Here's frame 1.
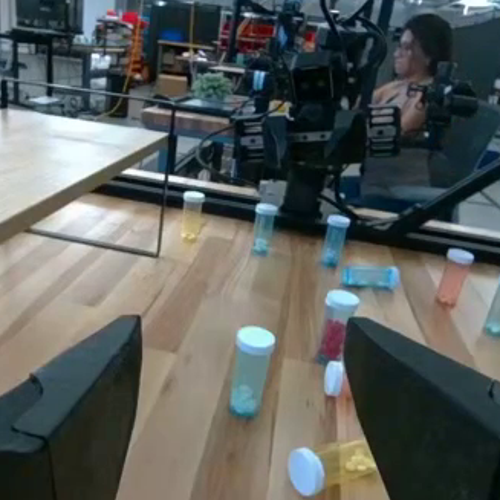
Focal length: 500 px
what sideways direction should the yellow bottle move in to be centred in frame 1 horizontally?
Left
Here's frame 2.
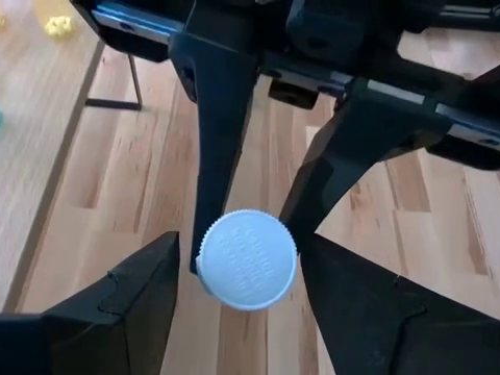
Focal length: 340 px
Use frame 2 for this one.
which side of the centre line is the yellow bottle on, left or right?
Left
